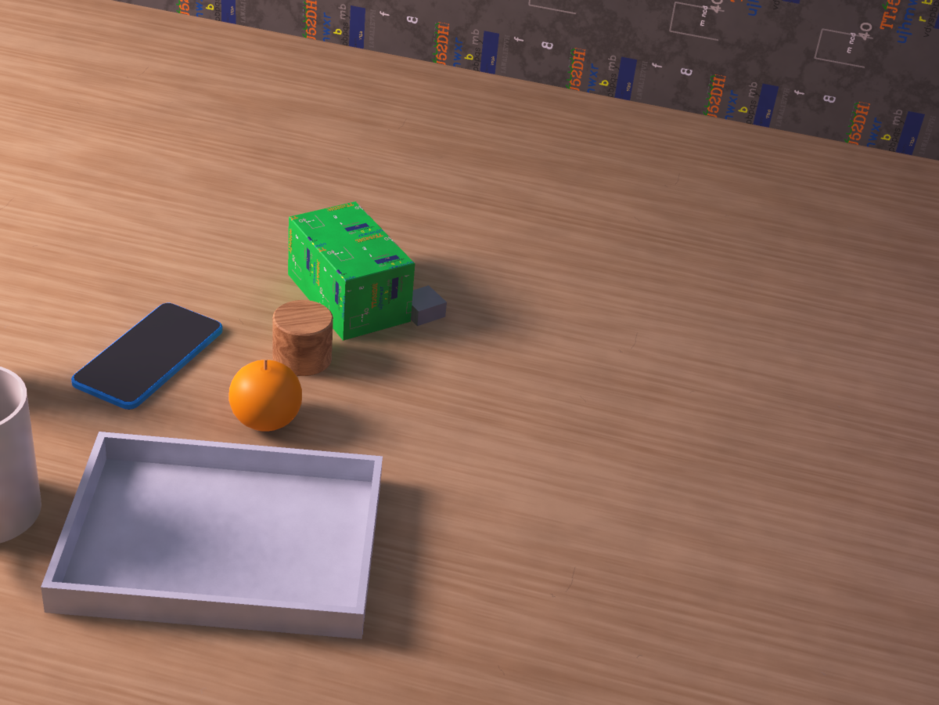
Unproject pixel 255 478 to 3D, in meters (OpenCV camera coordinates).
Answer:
(-0.174, 0.102, 1.135)

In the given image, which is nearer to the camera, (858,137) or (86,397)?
(86,397)

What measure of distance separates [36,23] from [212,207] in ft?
1.612

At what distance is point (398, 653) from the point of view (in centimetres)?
100.7

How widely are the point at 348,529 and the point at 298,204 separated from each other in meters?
0.490

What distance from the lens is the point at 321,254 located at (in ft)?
4.224

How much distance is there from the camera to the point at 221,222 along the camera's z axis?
1438mm

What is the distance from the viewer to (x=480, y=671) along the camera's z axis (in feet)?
3.283

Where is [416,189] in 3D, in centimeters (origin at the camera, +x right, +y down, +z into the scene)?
(-5.8, -17.7, 152.4)

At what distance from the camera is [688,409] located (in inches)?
49.65

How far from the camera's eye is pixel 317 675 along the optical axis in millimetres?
985

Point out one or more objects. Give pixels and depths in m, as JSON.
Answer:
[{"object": "phone", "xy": [147, 356], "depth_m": 1.240}, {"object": "box", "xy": [350, 269], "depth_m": 1.270}]

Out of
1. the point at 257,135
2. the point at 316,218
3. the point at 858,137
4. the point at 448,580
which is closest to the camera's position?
the point at 448,580

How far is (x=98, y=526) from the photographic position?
1.077 meters

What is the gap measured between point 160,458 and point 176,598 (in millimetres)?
172

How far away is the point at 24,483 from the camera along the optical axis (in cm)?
104.8

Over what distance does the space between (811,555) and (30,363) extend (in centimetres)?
68.7

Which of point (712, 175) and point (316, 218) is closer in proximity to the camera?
point (316, 218)
